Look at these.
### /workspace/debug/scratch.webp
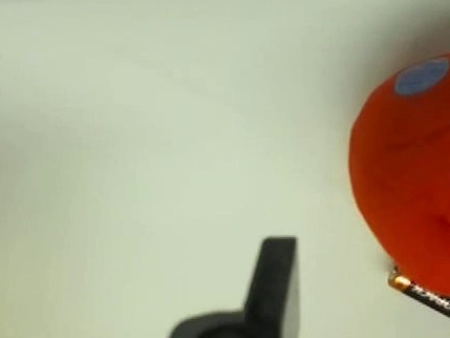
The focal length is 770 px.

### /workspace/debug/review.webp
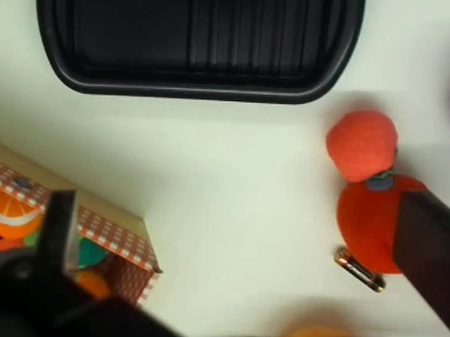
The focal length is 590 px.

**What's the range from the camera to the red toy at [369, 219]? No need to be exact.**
From the lens, the red toy at [369, 219] is about 494 mm away.

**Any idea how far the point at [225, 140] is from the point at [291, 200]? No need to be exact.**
The estimated distance from the point at [291, 200] to the point at [225, 140] is 84 mm.

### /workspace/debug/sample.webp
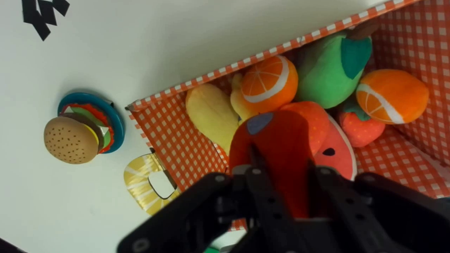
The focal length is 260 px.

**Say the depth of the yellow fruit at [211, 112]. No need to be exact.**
The range from the camera to the yellow fruit at [211, 112] is 278 mm.

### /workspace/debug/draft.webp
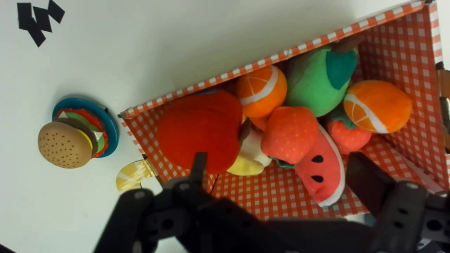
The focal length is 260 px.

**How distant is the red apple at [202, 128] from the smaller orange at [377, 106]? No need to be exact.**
Between the smaller orange at [377, 106] and the red apple at [202, 128], the distance is 154 mm.

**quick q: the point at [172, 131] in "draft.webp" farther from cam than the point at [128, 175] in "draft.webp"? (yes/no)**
No

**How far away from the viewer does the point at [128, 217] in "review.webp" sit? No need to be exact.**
The point at [128, 217] in "review.webp" appears at a camera distance of 548 mm.

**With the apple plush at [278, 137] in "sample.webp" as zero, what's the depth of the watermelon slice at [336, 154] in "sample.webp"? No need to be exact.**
How much farther the watermelon slice at [336, 154] in "sample.webp" is than the apple plush at [278, 137] in "sample.webp" from the camera: 106 mm.

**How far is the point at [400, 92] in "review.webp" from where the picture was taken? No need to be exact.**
In camera coordinates, the point at [400, 92] in "review.webp" has a depth of 520 mm.

